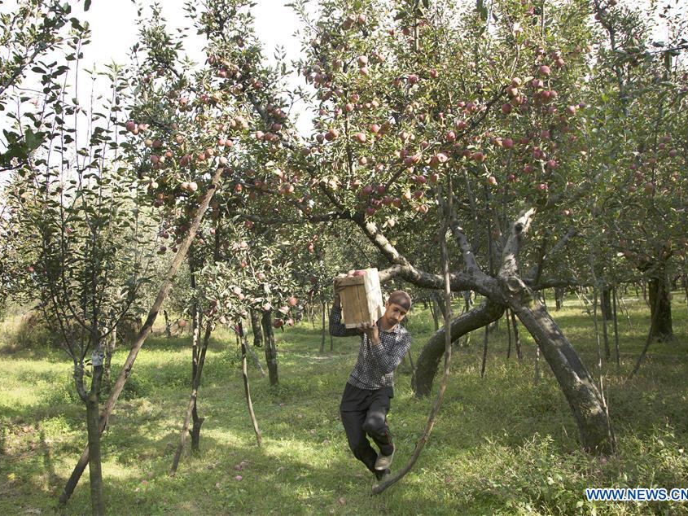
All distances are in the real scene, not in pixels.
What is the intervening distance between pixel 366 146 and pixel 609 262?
5.48m

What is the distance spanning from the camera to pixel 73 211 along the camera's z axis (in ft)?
18.5

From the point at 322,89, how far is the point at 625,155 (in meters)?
3.65

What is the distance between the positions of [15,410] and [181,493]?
23.8 feet

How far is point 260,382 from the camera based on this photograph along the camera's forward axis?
13.7 metres

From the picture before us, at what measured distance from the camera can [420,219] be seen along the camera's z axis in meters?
9.69

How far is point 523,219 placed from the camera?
28.7 ft

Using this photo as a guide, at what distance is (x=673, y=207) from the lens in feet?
22.8

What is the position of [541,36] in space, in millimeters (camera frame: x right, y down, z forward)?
(2408, -2711, 6397)

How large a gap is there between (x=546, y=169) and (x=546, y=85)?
1264 millimetres

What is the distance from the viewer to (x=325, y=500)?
5.93 meters

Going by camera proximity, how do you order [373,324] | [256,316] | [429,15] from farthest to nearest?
[256,316] > [429,15] > [373,324]

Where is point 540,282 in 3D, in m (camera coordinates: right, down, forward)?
(3.44, 0.43, 9.17)

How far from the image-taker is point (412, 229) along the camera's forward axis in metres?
10.8

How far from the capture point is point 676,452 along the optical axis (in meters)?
5.66

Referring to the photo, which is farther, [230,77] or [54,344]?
[54,344]

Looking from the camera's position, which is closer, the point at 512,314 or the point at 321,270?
the point at 321,270

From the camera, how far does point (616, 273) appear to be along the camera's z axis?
31.7ft

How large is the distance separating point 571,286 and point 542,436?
2.94 meters

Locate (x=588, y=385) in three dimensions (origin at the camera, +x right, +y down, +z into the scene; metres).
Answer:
(3.20, 1.67, 6.85)

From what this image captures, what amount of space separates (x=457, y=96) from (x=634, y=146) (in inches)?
89.2

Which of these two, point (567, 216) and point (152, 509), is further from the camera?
point (567, 216)

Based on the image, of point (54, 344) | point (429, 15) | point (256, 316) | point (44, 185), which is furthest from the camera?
point (54, 344)
